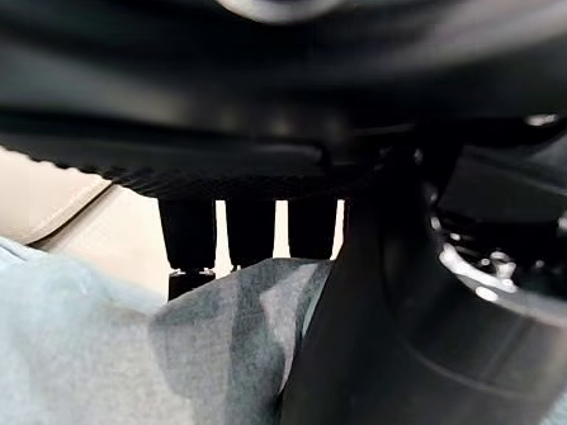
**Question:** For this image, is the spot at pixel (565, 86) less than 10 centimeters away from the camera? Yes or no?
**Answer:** yes

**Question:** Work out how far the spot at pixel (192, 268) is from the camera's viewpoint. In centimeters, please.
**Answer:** around 12.1 centimeters

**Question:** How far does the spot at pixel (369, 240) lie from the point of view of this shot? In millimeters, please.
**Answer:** around 65 millimeters

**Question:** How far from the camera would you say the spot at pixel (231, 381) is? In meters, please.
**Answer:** around 0.081 meters

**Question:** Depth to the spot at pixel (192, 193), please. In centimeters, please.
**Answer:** around 8.2 centimeters

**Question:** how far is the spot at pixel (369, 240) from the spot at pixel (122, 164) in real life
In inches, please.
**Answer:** around 1.7 inches

